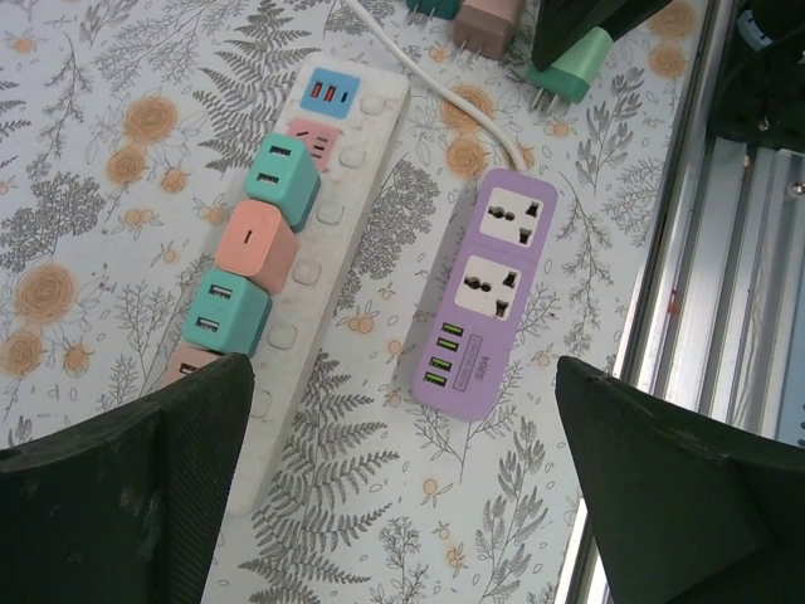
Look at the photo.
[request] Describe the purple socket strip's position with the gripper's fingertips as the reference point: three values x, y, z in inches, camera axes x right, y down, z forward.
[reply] (1.4, 0.9, 5.4)
